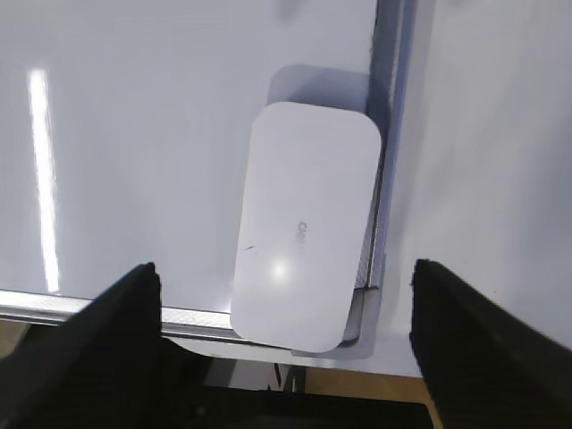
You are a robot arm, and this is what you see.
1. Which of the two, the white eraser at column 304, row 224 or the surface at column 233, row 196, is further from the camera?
It's the surface at column 233, row 196.
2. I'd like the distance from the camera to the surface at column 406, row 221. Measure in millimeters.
255 mm.
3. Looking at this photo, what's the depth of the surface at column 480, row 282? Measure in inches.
Close to 10.3 in.
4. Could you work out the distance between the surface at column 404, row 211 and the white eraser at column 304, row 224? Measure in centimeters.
Best guess: 6.7 cm.
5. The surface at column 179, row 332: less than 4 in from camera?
No.
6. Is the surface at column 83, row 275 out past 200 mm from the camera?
Yes.
